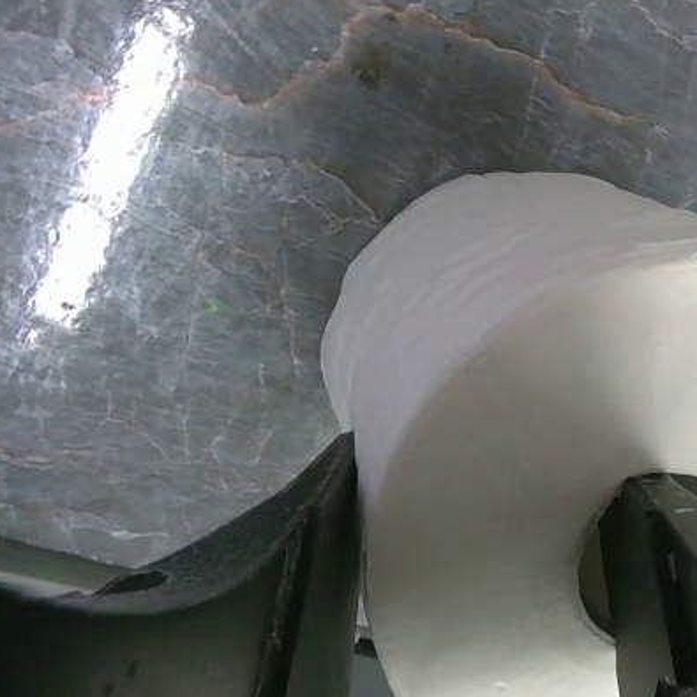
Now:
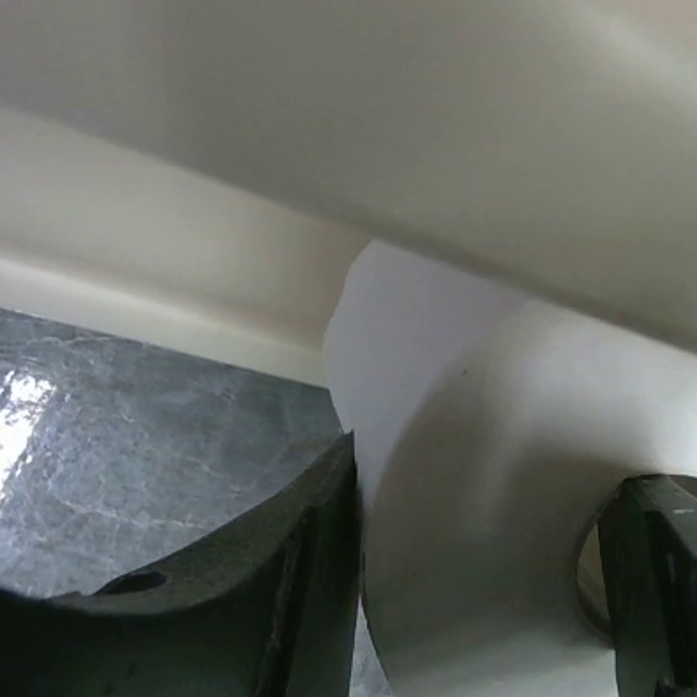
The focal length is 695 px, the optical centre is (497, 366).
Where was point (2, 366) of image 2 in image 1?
out of view
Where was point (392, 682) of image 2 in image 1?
moved
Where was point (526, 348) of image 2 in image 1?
moved
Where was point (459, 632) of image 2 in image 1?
moved
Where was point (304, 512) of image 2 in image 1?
on the gripper
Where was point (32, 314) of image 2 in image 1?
out of view
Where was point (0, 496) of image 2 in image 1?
out of view
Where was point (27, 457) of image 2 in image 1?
out of view
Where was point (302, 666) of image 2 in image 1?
on the gripper
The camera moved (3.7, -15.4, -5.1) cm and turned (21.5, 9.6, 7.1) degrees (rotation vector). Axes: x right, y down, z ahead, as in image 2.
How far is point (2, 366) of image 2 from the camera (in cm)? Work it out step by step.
In image 1: out of view, so can't triangulate
Depth by eye ≈ 21.3 cm
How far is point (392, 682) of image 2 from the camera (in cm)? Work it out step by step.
In image 1: it moved, so can't triangulate
Depth by eye ≈ 11.5 cm
